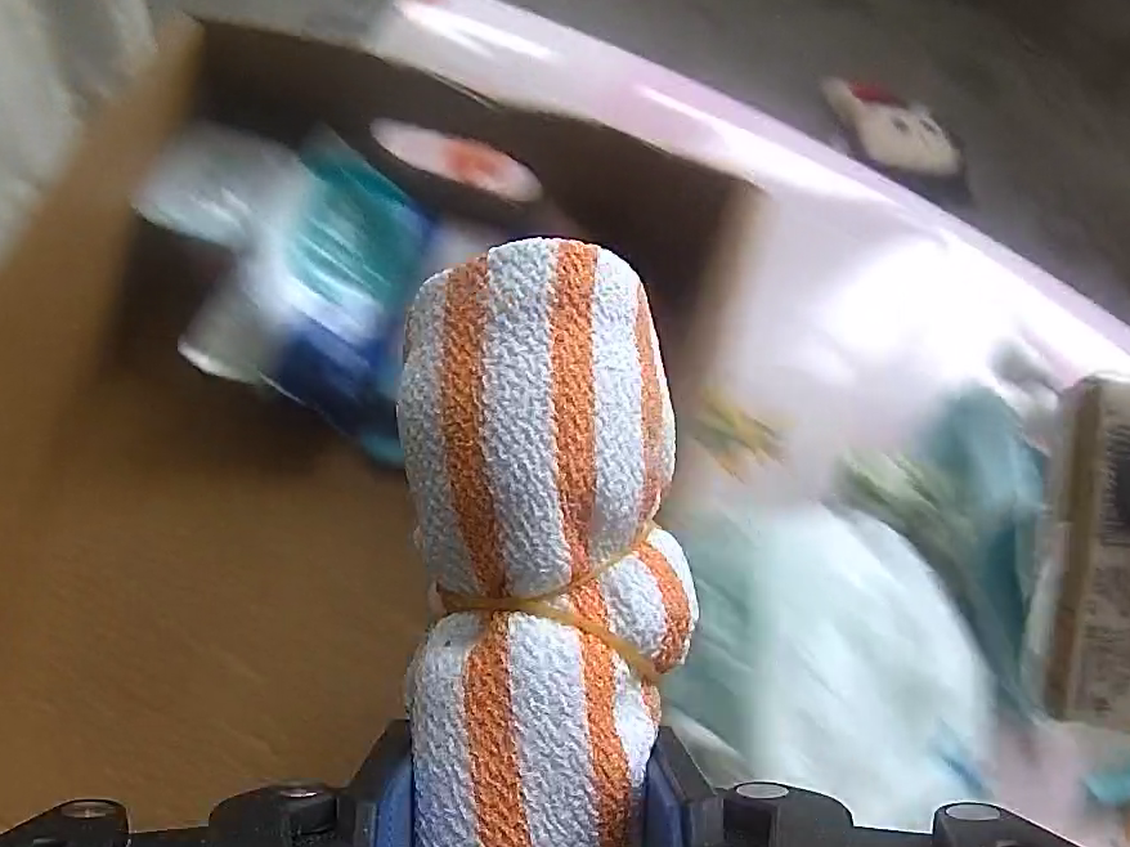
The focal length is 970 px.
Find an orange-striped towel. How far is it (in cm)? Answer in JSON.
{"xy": [538, 440], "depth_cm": 12.9}
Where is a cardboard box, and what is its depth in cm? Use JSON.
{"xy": [116, 574], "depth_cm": 41.2}
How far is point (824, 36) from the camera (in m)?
1.145
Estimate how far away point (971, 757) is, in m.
0.327
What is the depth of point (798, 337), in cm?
49.2
